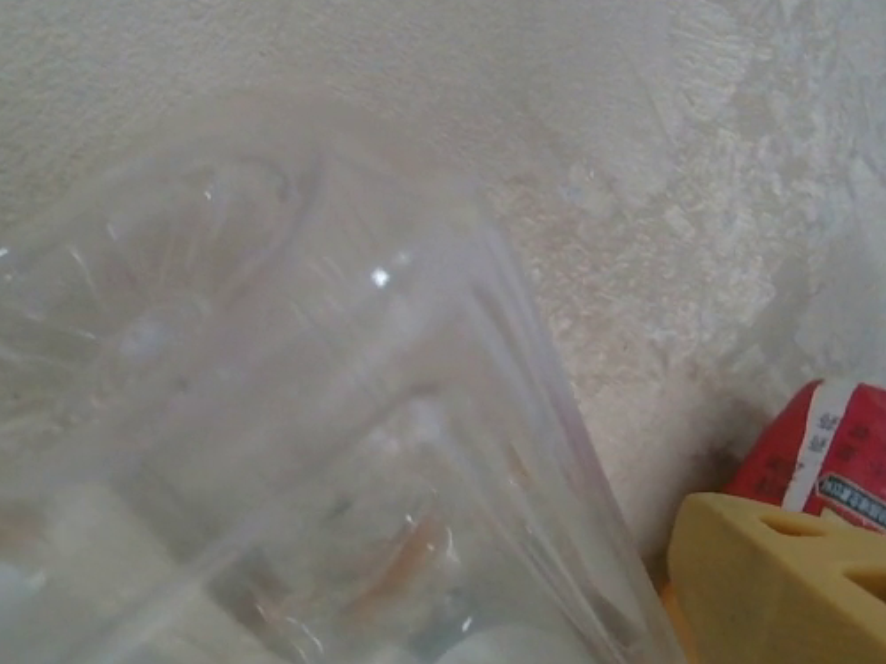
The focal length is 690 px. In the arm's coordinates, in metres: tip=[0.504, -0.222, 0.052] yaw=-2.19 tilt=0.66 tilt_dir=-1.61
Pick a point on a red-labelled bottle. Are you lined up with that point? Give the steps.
Red-labelled bottle: pixel (839, 454)
Going straight down, the gripper lands at: (263, 467)
Gap right in the image ~ 0.129 m
Gap up in the image ~ -0.012 m
Image right, in the arm's axes = (cos(yaw), sin(yaw)) = (cos(-2.19), sin(-2.19)) = (-0.580, -0.814)
Image up, in the arm's axes = (-sin(yaw), cos(yaw)) = (0.814, -0.580)
Move = gap right * image right + gap up * image up = 0.129 * (-0.580, -0.814) + (-0.012) * (0.814, -0.580) = (-0.085, -0.098) m
Goal = tip + move = (0.504, -0.222) + (-0.085, -0.098) = (0.419, -0.320) m
Length of the move = sqrt((-0.085)**2 + (-0.098)**2) = 0.130 m
Lined up (within 0.02 m)? 0.130 >= 0.02, so no
